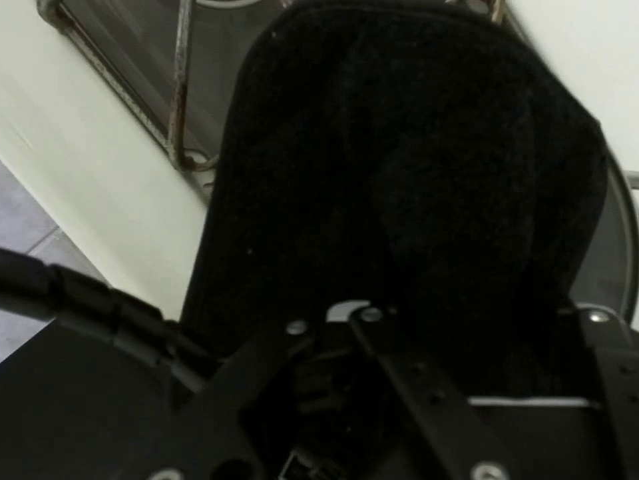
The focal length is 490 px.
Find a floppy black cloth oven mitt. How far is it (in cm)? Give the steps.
Position in the image: (408, 195)
Edges: (221, 153), (591, 237)
Apparent size = √((591 − 221)² + (237 − 153)²) = 379 px
True size ≈ 11.8 cm
Depth = focal length × true size / apparent size = 490 × 11.8 / 379 = 15.3 cm
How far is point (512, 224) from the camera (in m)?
0.14
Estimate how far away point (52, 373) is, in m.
0.43
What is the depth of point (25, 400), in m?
0.43
